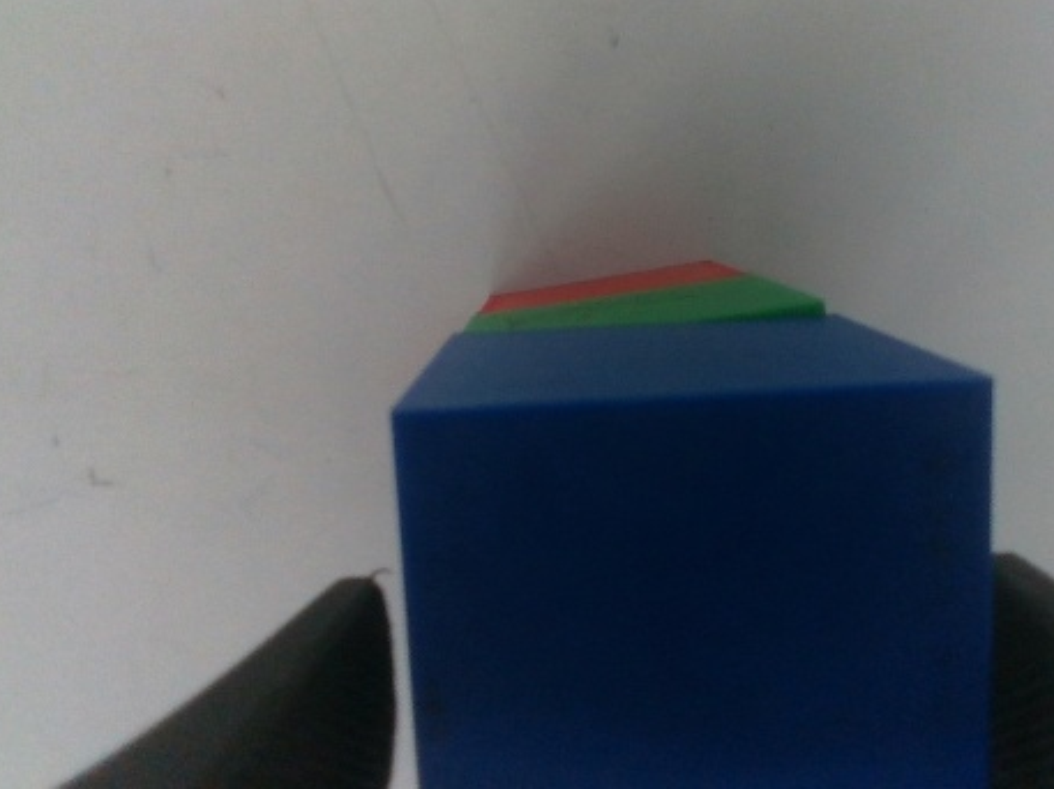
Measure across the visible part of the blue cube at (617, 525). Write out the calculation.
Actual size ≈ 5.0 cm
Endpoints: (400, 525), (988, 525)
Size in pixels = 988 − 400 = 588 px
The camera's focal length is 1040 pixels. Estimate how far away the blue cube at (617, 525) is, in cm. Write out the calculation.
Distance from the camera = focal length × actual size / size in pixels = 1040 × 5.0 / 588 = 8.8 cm
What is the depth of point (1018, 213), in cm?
23.0
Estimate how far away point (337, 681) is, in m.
0.098
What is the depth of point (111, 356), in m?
0.225
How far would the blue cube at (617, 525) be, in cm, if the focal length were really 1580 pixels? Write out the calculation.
Distance from the camera = focal length × actual size / size in pixels = 1580 × 5.0 / 588 = 13.4 cm
